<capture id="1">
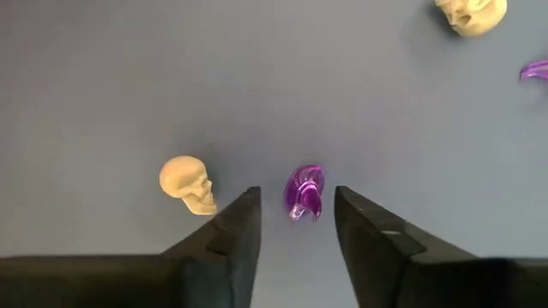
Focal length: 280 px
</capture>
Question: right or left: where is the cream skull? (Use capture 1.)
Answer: left

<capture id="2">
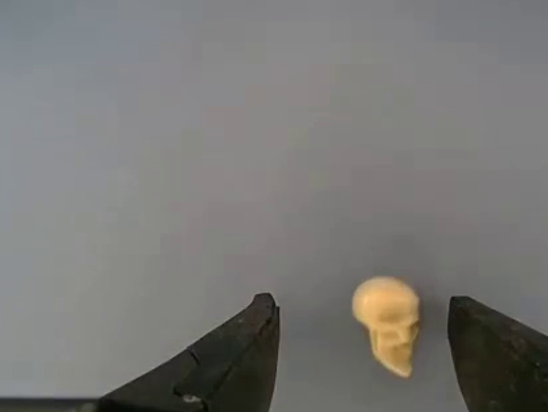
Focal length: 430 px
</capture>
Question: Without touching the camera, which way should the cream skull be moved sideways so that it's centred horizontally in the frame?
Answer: left

